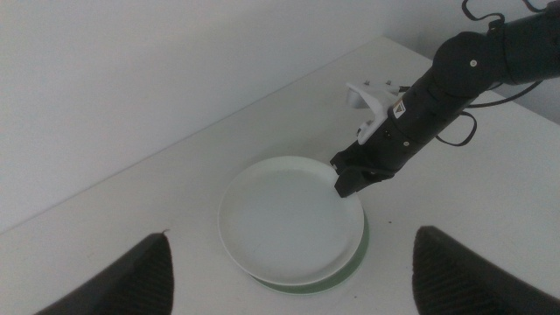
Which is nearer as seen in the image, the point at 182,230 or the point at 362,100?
the point at 362,100

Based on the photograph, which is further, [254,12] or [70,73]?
[254,12]

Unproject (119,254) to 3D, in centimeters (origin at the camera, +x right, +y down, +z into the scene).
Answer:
(-22.8, 13.1, 54.9)

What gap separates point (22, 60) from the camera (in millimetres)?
465

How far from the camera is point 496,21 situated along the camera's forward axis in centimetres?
33.9

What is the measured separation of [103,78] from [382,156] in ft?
1.26

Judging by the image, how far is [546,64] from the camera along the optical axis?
0.31m

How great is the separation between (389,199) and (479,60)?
0.929 ft

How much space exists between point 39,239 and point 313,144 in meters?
0.44

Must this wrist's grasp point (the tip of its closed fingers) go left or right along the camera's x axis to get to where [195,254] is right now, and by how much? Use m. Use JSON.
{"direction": "left", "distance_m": 0.125}

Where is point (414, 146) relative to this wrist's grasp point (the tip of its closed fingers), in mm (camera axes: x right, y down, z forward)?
(132, -42, 296)

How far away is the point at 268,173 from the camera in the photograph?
0.62 meters

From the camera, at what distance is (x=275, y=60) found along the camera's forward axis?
0.72m

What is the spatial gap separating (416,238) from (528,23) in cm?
28.5

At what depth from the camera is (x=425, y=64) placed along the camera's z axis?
79.5 centimetres

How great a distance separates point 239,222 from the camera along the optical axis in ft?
1.86

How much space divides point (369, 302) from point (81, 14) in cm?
49.1

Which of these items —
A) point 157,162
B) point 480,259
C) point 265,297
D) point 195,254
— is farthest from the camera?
point 157,162

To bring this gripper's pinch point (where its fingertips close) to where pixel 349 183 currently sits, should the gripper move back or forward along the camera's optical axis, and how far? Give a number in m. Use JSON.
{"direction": "forward", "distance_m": 0.355}

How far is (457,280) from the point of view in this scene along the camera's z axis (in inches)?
3.63

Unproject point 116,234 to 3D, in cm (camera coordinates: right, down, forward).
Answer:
(-24.0, 10.8, 57.0)

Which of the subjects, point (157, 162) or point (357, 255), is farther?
point (157, 162)

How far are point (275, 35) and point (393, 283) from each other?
1.455 ft

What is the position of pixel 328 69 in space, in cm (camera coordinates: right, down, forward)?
(9.0, -18.3, 80.4)

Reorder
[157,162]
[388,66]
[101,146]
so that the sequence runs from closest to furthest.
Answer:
[101,146]
[157,162]
[388,66]

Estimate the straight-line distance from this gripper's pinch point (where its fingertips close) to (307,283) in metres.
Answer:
0.39

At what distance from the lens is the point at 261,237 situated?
0.55 m
